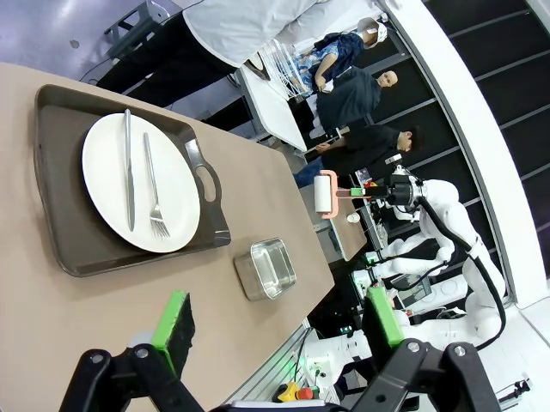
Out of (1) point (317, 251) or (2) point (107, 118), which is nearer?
(2) point (107, 118)

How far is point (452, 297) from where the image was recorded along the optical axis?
3713 millimetres

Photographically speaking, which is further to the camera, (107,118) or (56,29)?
(56,29)

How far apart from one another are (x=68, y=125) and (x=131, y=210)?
0.168 metres

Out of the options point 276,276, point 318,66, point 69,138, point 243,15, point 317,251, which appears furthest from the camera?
point 318,66

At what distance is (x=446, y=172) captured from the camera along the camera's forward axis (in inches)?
154.76

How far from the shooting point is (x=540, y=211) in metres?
3.193

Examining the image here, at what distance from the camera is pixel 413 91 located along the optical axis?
394.0 centimetres

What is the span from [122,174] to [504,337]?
4.132 m

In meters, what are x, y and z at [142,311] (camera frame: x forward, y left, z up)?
(0.402, 0.188, -0.143)

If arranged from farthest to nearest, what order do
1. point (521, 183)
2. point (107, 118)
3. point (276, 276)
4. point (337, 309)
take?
point (521, 183), point (337, 309), point (276, 276), point (107, 118)

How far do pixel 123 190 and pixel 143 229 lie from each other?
0.067 metres

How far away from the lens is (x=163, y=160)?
0.555m

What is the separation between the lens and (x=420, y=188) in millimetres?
809

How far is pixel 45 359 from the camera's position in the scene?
247 mm

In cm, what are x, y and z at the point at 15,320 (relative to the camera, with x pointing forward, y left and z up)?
(23.5, 27.4, -11.7)

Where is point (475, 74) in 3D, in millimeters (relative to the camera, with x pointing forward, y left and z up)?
(3375, -2763, 1877)

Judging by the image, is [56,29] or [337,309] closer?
[56,29]

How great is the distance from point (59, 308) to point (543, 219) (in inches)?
194.00

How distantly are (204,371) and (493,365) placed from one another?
3415mm

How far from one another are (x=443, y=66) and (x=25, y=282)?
4.684 meters

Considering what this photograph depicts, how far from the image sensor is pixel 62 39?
1.286 metres

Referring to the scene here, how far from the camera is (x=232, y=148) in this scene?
87.2 centimetres
